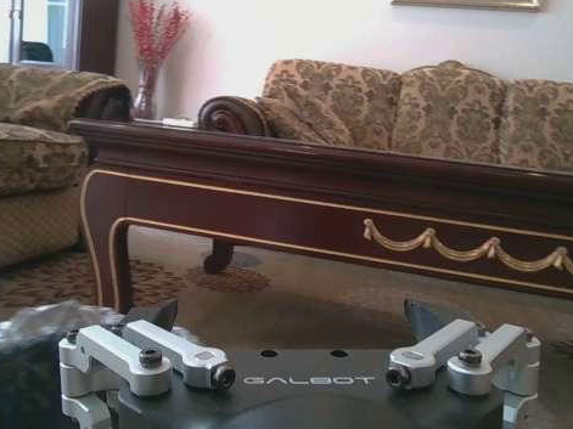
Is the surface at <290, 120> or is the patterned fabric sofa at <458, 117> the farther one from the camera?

patterned fabric sofa at <458, 117>

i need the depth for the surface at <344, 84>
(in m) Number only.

2.583

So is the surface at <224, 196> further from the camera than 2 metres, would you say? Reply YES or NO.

NO

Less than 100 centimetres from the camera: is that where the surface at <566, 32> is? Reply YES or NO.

NO

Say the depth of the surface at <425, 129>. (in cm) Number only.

250.1

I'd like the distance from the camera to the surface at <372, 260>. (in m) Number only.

0.896

